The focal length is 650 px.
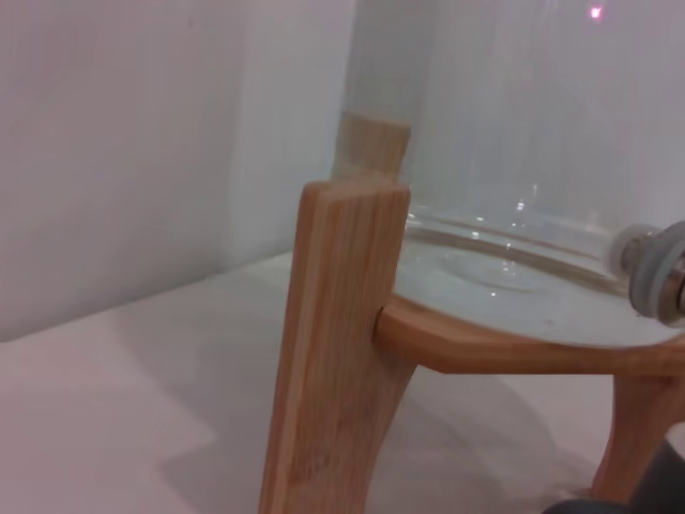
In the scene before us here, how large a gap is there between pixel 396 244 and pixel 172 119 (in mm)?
195

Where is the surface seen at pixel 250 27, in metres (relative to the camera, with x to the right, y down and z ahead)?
(-0.046, -0.128, 0.361)

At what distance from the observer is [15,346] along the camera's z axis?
1.064ft

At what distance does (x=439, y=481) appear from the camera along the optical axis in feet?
0.940

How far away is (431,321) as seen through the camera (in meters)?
0.200

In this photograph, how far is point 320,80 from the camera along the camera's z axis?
1.438 ft

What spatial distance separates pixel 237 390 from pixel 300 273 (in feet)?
0.521

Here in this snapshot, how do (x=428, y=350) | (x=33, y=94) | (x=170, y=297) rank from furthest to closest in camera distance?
(x=170, y=297), (x=33, y=94), (x=428, y=350)

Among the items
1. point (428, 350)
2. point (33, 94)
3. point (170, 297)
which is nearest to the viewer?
point (428, 350)

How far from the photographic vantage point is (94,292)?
356 mm

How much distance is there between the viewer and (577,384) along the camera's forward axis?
38.2 cm

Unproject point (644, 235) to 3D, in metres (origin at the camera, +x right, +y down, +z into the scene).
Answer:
(0.093, -0.007, 0.199)

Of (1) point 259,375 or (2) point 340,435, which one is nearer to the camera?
(2) point 340,435

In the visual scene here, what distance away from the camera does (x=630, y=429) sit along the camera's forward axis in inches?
10.12

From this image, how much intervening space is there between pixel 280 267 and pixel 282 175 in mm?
65

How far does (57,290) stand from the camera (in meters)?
0.335

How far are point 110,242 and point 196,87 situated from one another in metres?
0.094

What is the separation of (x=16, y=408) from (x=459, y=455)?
0.198 metres

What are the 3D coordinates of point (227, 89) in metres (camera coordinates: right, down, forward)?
(-0.060, -0.096, 0.367)

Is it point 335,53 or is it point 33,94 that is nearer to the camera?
point 33,94

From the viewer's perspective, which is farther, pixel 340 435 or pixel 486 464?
pixel 486 464

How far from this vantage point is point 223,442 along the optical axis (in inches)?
11.26

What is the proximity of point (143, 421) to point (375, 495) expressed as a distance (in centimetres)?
10.6
